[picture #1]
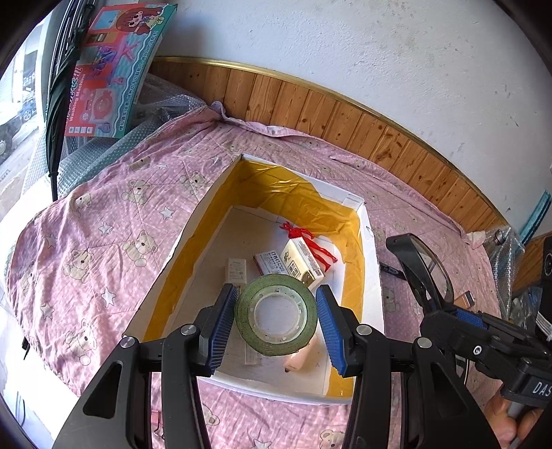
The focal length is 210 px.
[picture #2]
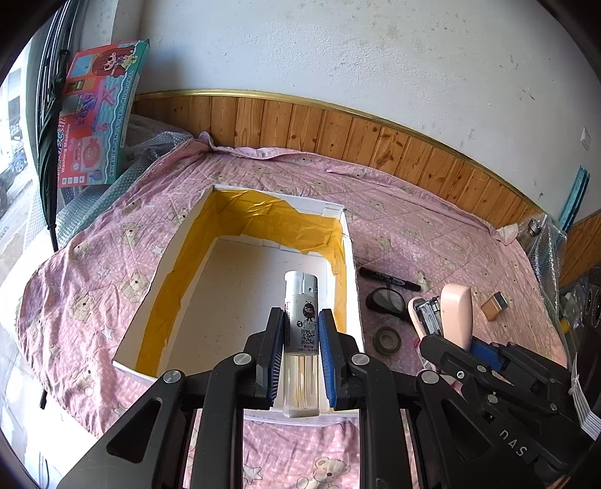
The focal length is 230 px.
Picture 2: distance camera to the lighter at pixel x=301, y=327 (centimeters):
11.4
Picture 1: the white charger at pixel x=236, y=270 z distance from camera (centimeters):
29.4
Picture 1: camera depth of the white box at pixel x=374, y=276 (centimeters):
23.5
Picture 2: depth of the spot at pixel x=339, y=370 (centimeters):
7.5
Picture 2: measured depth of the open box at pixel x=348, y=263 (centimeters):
28.4
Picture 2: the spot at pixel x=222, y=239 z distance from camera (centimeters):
42.6
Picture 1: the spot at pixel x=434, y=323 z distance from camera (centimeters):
8.2
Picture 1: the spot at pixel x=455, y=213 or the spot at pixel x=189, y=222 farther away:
spot at pixel x=455, y=213
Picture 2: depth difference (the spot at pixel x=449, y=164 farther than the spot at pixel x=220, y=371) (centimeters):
54.2
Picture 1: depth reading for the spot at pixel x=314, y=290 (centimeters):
32.5
